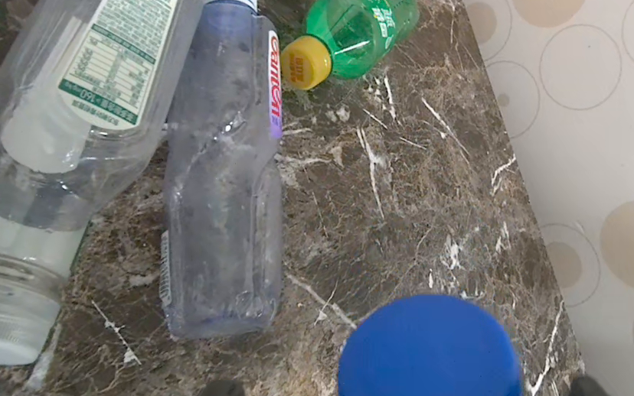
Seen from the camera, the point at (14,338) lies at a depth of 19 cm.
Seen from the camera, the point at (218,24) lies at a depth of 27 cm.
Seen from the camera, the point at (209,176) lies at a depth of 25 cm.
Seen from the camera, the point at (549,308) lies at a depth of 56 cm.
